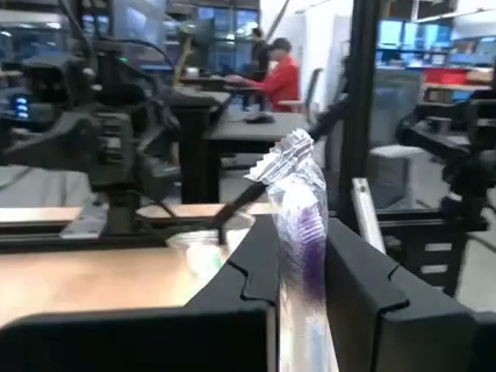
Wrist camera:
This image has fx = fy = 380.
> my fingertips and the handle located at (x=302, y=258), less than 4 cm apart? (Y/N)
Y
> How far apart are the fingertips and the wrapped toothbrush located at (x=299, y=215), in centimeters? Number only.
0.8
